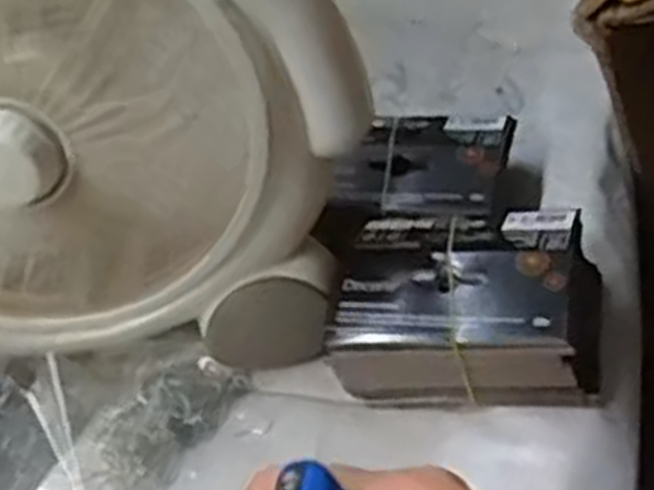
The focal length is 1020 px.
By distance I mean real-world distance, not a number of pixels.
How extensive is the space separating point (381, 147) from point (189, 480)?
0.600ft

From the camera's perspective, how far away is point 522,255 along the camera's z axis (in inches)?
16.32

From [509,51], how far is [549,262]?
253 mm

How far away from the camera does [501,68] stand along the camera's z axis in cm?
61.2

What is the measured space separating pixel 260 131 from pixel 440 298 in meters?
0.100

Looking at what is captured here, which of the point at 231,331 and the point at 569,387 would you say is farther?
the point at 231,331

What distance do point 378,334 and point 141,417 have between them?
0.357 ft

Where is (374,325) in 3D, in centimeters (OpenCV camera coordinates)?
(1.9, 3.3, 41.9)

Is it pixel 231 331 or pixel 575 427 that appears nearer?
pixel 575 427

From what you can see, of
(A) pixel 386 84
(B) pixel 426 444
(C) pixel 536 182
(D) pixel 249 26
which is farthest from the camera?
(A) pixel 386 84

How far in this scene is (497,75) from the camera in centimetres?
60.9

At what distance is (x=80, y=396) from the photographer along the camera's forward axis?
1.519 feet

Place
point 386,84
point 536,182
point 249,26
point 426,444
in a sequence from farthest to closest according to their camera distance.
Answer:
point 386,84
point 536,182
point 426,444
point 249,26

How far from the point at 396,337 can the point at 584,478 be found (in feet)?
0.303

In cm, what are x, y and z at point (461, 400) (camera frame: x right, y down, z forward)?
(5.7, 6.6, 43.1)

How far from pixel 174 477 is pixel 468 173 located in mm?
191

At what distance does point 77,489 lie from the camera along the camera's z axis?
0.423 meters

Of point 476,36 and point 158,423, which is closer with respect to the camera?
point 158,423

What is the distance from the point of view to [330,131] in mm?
416

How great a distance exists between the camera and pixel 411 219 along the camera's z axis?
463mm

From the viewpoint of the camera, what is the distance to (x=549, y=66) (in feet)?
1.955

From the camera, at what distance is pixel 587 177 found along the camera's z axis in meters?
0.517

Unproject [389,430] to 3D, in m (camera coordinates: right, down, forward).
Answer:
(0.027, 0.079, 0.435)
